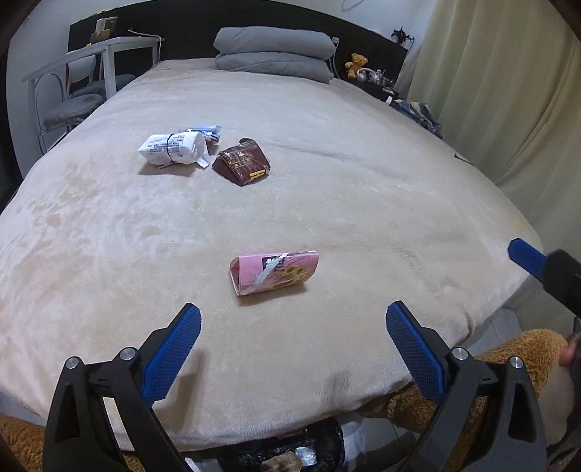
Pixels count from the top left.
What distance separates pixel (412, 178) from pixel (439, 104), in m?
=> 1.624 meters.
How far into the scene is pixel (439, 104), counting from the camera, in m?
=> 1.341 meters.
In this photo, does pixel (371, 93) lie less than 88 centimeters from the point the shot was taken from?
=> No.
